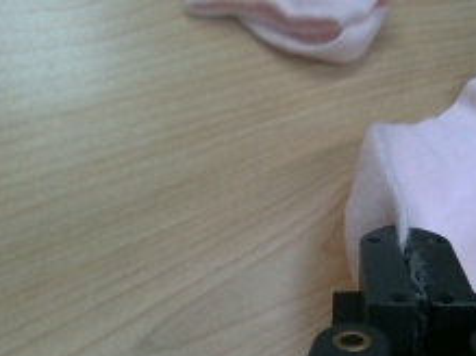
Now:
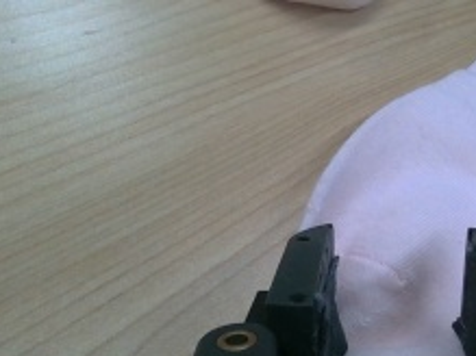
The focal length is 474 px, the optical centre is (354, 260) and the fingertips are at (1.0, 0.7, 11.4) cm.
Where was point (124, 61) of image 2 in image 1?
[146, 91]
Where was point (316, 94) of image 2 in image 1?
[308, 132]
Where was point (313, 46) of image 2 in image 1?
[308, 91]
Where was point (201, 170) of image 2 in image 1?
[209, 188]
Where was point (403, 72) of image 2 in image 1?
[382, 119]
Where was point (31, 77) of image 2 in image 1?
[67, 99]
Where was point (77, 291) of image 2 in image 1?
[103, 280]
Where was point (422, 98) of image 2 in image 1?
[399, 139]
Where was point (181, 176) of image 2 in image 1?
[192, 192]
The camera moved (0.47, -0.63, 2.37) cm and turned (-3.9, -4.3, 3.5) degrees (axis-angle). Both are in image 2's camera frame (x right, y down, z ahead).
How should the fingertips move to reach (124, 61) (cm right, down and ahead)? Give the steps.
Match in image 1: (146, 91)
Lens distortion: small
Without the rotation = (146, 91) rotated by (3.9, 4.3, -3.5) degrees = (172, 72)
Parallax in x = 172 − 124 = 48 px
Pixels from centre = 172 − 354 = -182 px
Depth = (focal length × move right − pixels from centre × move ahead) / parallax = (474 × 0.47 − (-182) × 2.37) / 48 = (222.78 − (-431.34)) / 48 = 654.12 / 48 = 13.6 cm
Right of the camera = (x − centre x) × depth / focal length = (124 − 354) × 13.6 / 474 = -6.6 cm
Down from the camera = (y − centre y) × depth / focal length = (61 − 260) × 13.6 / 474 = -5.7 cm
From the fingertips = (right, down, depth) − fingertips = (-6.6, -5.7, 13.6) − (1.0, 0.7, 11.4) = (-7.6, -6.4, 2.2) cm
Is that point where the fingertips would close? no
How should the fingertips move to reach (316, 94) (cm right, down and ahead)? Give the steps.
Match in image 1: (308, 132)
Lens distortion: small
Without the rotation = (308, 132) rotated by (3.9, 4.3, -3.5) degrees = (334, 99)
Parallax in x = 334 − 316 = 18 px
Pixels from centre = 334 − 354 = -20 px
Depth = (focal length × move right − pixels from centre × move ahead) / parallax = (474 × 0.47 − (-20) × 2.37) / 18 = (222.78 − (-47.4)) / 18 = 270.18 / 18 = 15.0 cm
Right of the camera = (x − centre x) × depth / focal length = (316 − 354) × 15.0 / 474 = -1.2 cm
Down from the camera = (y − centre y) × depth / focal length = (94 − 260) × 15.0 / 474 = -5.3 cm
From the fingertips = (right, down, depth) − fingertips = (-1.2, -5.3, 15.0) − (1.0, 0.7, 11.4) = (-2.2, -6.0, 3.6) cm
Is that point where the fingertips would close? no
